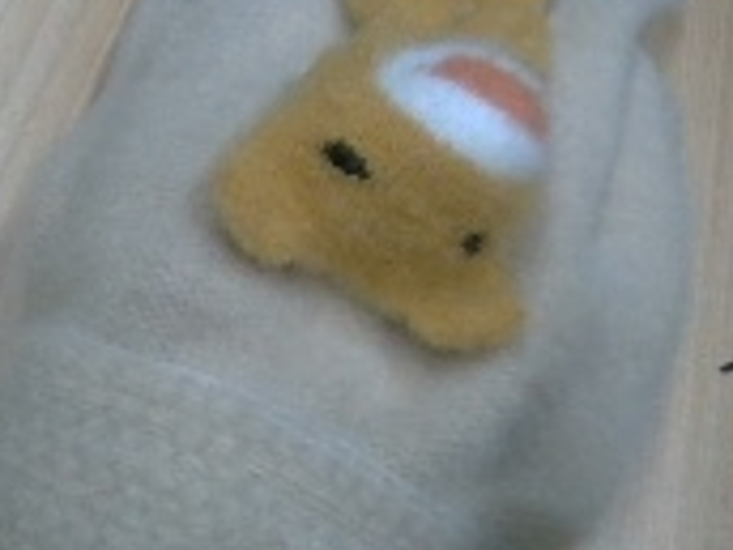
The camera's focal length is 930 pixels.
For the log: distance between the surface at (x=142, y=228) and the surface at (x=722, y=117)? 136 mm
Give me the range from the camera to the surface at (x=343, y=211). 107 mm
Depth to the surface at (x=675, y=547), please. 158 mm
